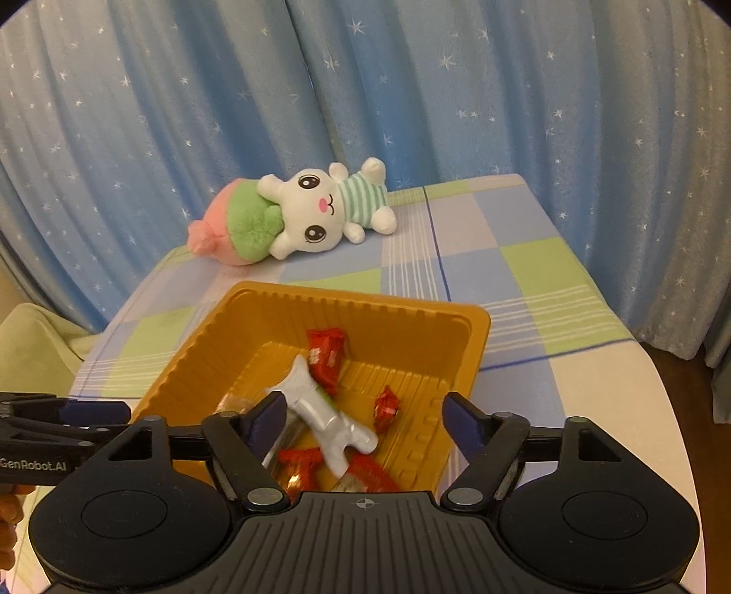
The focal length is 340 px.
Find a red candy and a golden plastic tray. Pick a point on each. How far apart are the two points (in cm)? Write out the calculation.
Red candy: pixel (325, 343), depth ≈ 30.0 cm
Golden plastic tray: pixel (422, 349), depth ≈ 27.2 cm
Difference across the image ≈ 8.1 cm
Depth difference = 30.0 - 27.2 = 2.8 cm
Straight-line distance = sqrt(difference across the image^2 + depth difference^2) = sqrt(8.1^2 + 2.8^2) = 8.6 cm
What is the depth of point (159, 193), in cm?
69.1
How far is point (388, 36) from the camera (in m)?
0.47
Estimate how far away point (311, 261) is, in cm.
48.6
